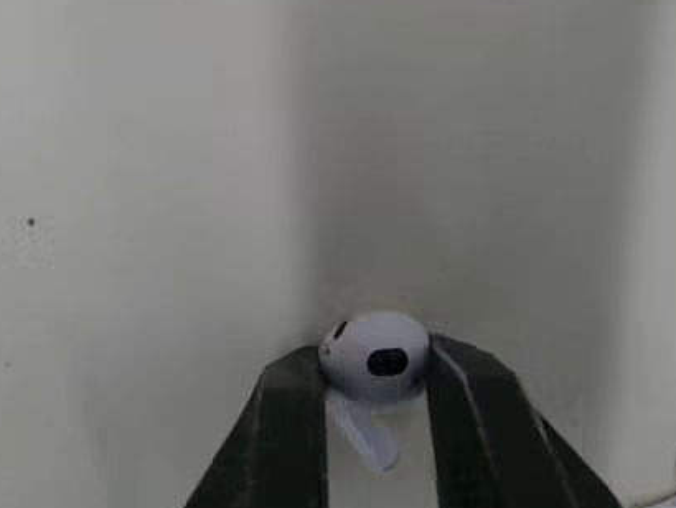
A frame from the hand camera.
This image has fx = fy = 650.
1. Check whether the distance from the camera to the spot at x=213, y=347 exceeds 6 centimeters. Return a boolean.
True
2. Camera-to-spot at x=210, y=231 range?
9.1 centimeters
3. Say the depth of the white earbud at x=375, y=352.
9.2 centimeters
